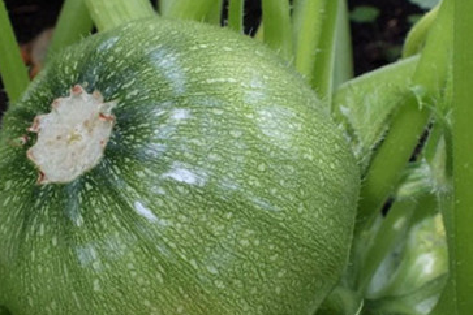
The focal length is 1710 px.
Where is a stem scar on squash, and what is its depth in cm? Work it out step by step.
Location: (71, 136)
Opposite edges: (38, 182), (100, 94)
Span in the image = √((100 - 38)² + (182 - 94)²) = 108 px
True span ≈ 3.4 cm
Distance = focal length · true span / span in the image = 1710 · 3.4 / 108 = 53.8 cm
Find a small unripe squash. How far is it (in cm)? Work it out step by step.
Location: (166, 202)
Opposite edges: (4, 298), (322, 108)
Span in the image = √((322 - 4)² + (298 - 108)²) = 370 px
True span ≈ 11.5 cm
Distance = focal length · true span / span in the image = 1710 · 11.5 / 370 = 53.1 cm
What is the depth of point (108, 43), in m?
0.555
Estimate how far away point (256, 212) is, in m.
0.521
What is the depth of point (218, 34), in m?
0.552
